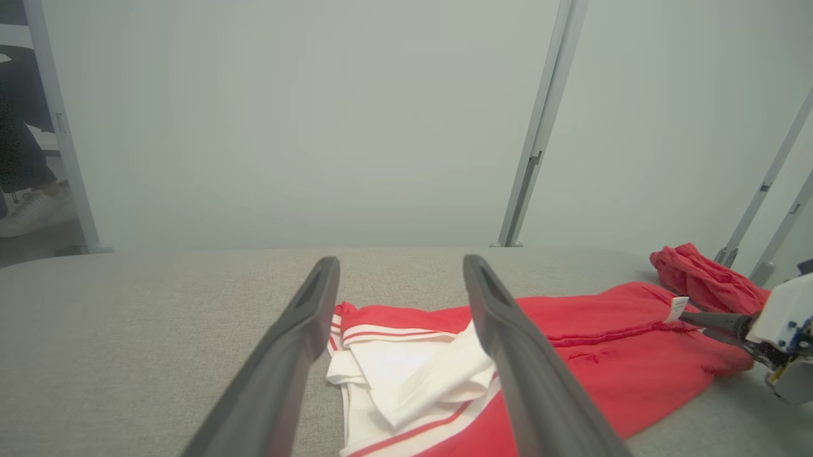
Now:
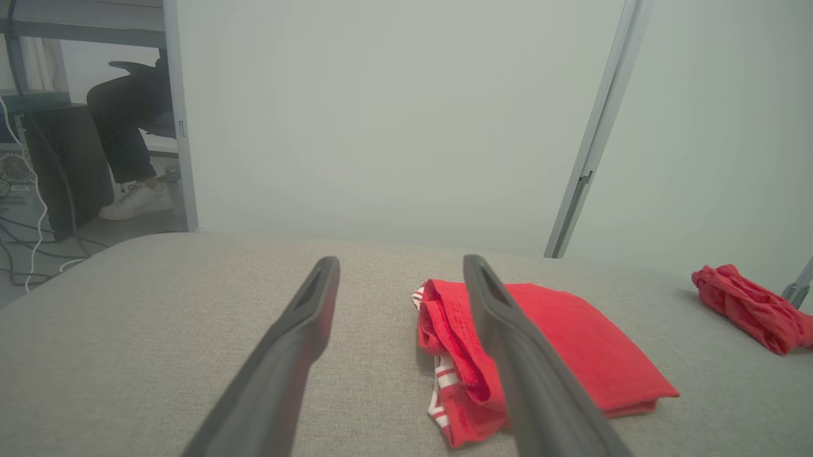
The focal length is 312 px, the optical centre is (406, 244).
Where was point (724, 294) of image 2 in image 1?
[685, 275]
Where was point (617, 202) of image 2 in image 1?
[567, 180]
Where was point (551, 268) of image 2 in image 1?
[512, 260]
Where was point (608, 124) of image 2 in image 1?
[556, 101]
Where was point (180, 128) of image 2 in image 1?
[58, 122]
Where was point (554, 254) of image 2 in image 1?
[508, 238]
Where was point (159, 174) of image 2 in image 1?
[59, 178]
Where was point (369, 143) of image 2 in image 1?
[300, 129]
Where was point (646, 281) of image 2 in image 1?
[605, 264]
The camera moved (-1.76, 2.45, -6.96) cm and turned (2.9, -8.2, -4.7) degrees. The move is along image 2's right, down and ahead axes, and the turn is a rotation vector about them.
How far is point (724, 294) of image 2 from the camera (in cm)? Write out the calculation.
Match in image 1: (685, 275)
Lens distortion: too large to triangulate
Depth ≈ 44.3 cm
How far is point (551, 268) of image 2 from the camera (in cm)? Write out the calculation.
Match in image 1: (512, 260)
Lens distortion: small
Corrected for the turn = (512, 260) rotated by (-2.9, 8.2, 4.7) degrees = (563, 289)
Parallax in y = 289 - 268 = 21 px
Pixels from centre = 289 - 244 = 45 px
Depth = (focal length × move down - pixels from centre × move ahead) / parallax = (312 × 2.45 - 45 × (-6.96)) / 21 = (764.4 - (-313.2)) / 21 = 1077.6 / 21 = 51.3 cm
